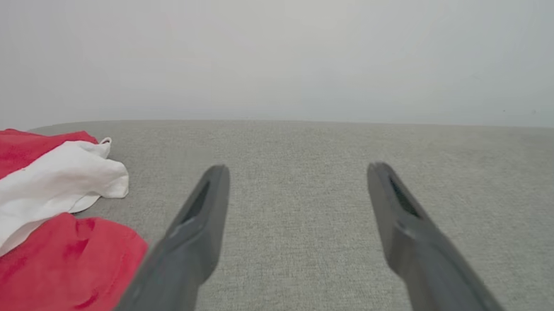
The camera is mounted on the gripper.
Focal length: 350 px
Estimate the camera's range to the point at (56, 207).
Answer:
29.2 cm
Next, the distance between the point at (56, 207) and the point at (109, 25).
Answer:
33.5 cm
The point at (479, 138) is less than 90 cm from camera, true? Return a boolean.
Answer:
true
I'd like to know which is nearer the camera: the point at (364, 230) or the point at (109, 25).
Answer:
the point at (364, 230)
